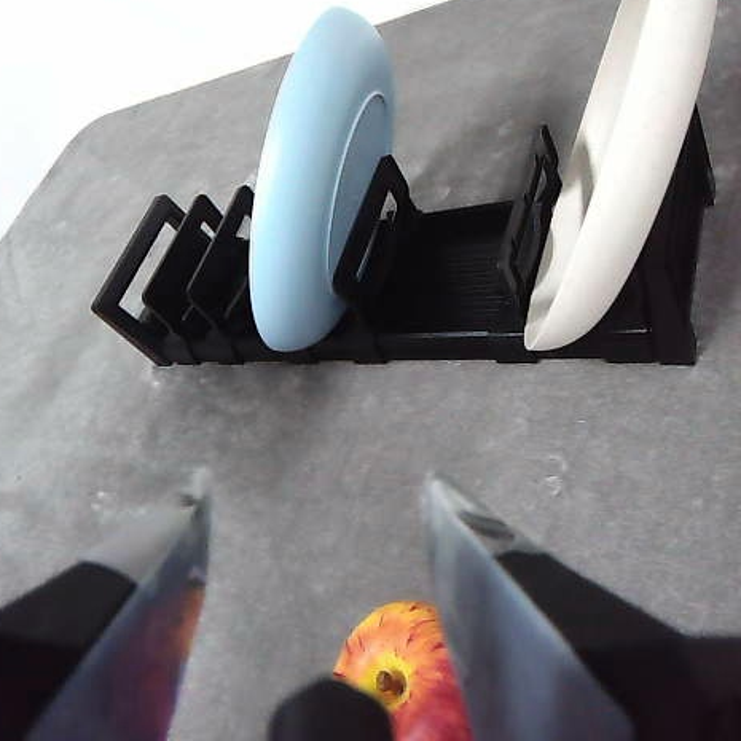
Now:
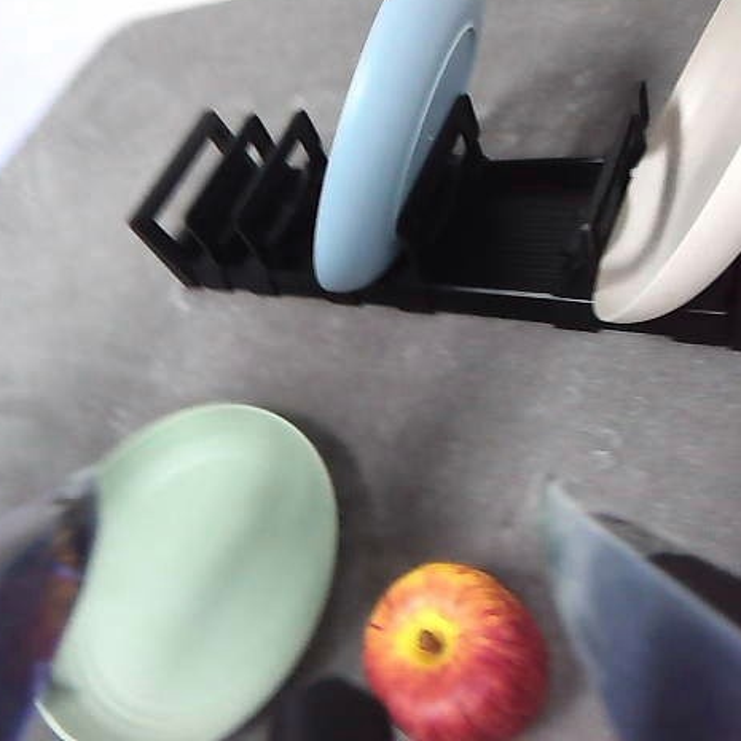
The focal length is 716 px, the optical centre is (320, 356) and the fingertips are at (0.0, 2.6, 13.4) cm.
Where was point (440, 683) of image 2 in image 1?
[401, 722]
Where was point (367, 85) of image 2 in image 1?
[276, 157]
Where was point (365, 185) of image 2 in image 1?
[289, 248]
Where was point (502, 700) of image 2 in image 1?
[459, 731]
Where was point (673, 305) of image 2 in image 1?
[580, 326]
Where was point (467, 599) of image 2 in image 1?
[419, 635]
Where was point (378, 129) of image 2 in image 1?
[291, 195]
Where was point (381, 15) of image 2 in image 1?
[281, 93]
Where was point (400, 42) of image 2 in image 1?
[301, 115]
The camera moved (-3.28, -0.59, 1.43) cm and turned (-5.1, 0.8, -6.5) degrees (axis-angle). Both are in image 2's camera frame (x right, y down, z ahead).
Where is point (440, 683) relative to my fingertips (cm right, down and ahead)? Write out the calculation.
Match in image 1: (401, 722)
Lens distortion: small
Without the rotation = (401, 722) rotated by (5.1, -0.8, 6.5) degrees = (351, 651)
Disparity in x = 351 - 440 = -89 px
Pixels from centre = 351 - 320 = 31 px
Depth = (focal length * move right - pixels from centre * move ahead) / disparity = (716 * (-3.28) - 31 * 1.43) / (-89) = (-2348.48 - 44.33) / (-89) = -2392.81 / (-89) = 26.9 cm
Right of the camera = (x - centre x) * depth / focal length = (440 - 320) * 26.9 / 716 = 4.5 cm
Down from the camera = (y - centre y) * depth / focal length = (683 - 356) * 26.9 / 716 = 12.3 cm
From the fingertips = (right, down, depth) - fingertips = (4.5, 12.3, 26.9) - (0.0, 2.6, 13.4) = (4.5, 9.7, 13.5) cm
Between the fingers? no
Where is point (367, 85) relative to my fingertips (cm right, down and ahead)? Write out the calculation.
Match in image 1: (276, 157)
Lens distortion: small
Without the rotation = (276, 157) rotated by (5.1, -0.8, 6.5) degrees = (292, 82)
Disparity in x = 292 - 367 = -75 px
Pixels from centre = 292 - 320 = -28 px
Depth = (focal length * move right - pixels from centre * move ahead) / disparity = (716 * (-3.28) - (-28) * 1.43) / (-75) = (-2348.48 - (-40.04)) / (-75) = -2308.44 / (-75) = 30.8 cm
Right of the camera = (x - centre x) * depth / focal length = (367 - 320) * 30.8 / 716 = 2.0 cm
Down from the camera = (y - centre y) * depth / focal length = (85 - 356) * 30.8 / 716 = -11.7 cm
From the fingertips = (right, down, depth) - fingertips = (2.0, -11.7, 30.8) - (0.0, 2.6, 13.4) = (2.0, -14.3, 17.4) cm
Between the fingers? no
